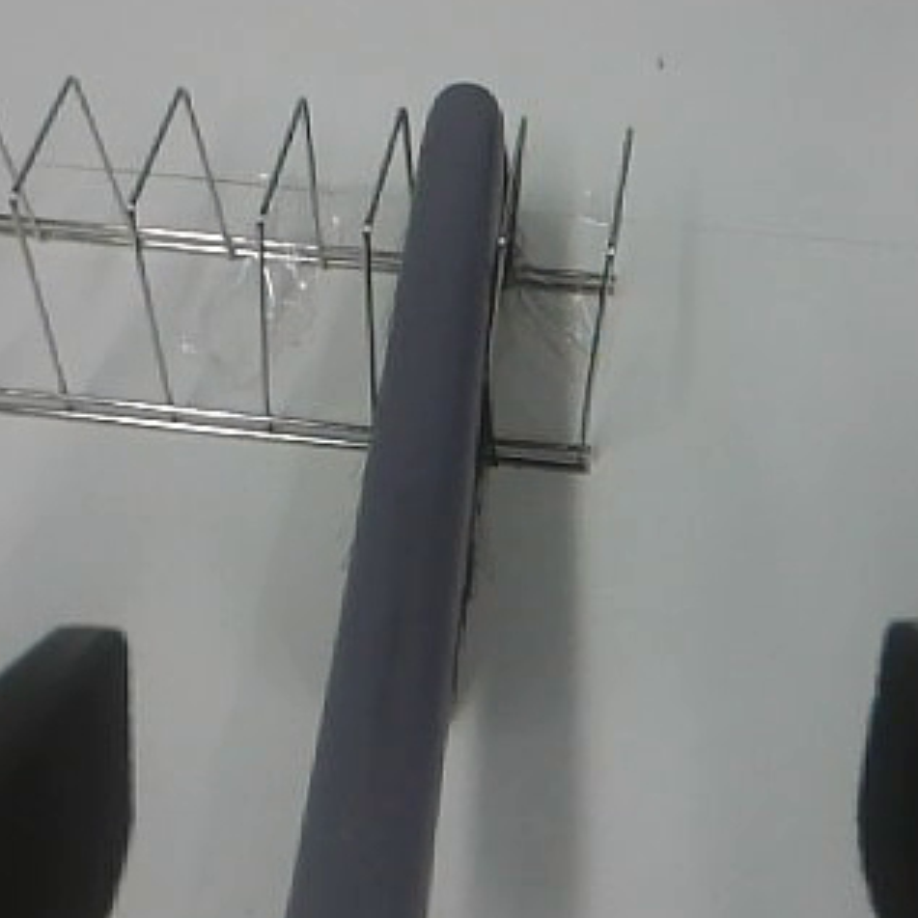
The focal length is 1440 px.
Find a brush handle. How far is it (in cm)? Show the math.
Pixel: (398, 664)
Edges: (346, 585), (463, 603)
Apparent size = sqrt((463 - 346)^2 + (603 - 585)^2) = 118 px
True size ≈ 3.0 cm
Distance = focal length * true size / apparent size = 1440 * 3.0 / 118 = 36.6 cm
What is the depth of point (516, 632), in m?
0.474
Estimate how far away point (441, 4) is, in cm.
67.0
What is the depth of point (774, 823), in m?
0.439
